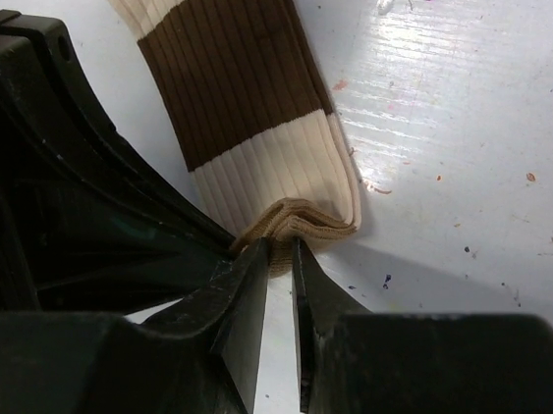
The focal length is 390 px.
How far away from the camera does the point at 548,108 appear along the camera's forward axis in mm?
112

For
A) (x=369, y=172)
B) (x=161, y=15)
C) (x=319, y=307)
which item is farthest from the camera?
(x=161, y=15)

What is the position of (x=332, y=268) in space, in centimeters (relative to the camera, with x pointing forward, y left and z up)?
(16.4, -2.4, -2.6)

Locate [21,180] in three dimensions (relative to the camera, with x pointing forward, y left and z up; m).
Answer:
(0.115, 0.075, 0.008)

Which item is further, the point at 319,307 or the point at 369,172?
the point at 369,172

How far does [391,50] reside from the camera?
133mm

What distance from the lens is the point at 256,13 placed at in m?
0.153

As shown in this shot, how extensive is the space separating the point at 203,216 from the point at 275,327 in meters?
0.067

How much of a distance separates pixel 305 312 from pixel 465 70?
0.096 metres

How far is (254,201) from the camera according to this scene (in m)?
0.173

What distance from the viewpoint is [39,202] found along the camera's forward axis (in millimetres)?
124

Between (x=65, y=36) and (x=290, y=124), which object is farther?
(x=290, y=124)

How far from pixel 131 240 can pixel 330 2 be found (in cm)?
11.4

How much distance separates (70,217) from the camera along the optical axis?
0.130 meters

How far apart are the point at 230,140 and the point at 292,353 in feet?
0.343

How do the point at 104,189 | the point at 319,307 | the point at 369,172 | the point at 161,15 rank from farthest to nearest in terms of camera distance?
the point at 161,15
the point at 369,172
the point at 104,189
the point at 319,307

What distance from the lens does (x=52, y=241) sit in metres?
0.134

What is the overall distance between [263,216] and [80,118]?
7.3 centimetres

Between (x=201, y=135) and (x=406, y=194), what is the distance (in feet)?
0.319

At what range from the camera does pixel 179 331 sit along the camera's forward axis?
67mm

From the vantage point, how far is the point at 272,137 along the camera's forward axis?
0.162m

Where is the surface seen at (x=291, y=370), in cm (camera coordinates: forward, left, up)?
(18.8, -0.7, -8.0)

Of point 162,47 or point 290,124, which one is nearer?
point 290,124
